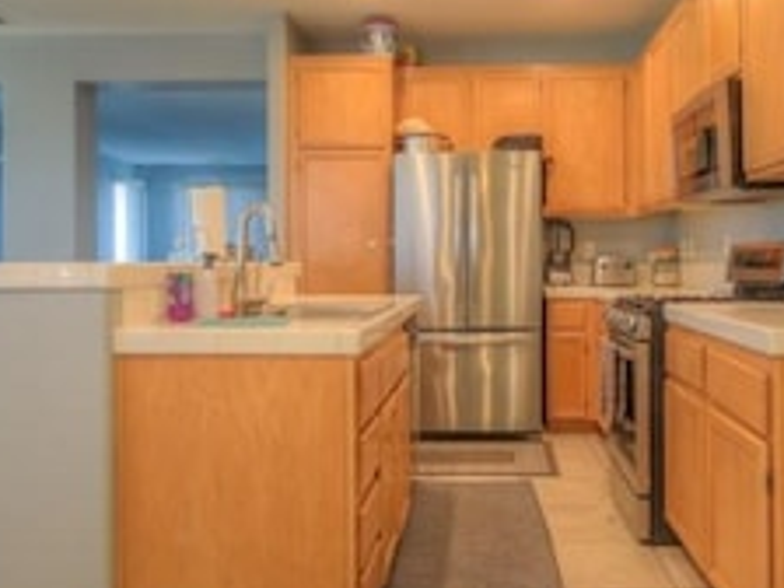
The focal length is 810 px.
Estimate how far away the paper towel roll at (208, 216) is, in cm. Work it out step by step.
Opposite edges: (207, 185), (211, 257)
Actual span ≈ 22.6 cm
Span in pixels = sqrt((211 - 207)^2 + (257 - 185)^2) = 72 px
Depth = focal length * actual span / span in pixels = 810 * 22.6 / 72 = 254.2 cm
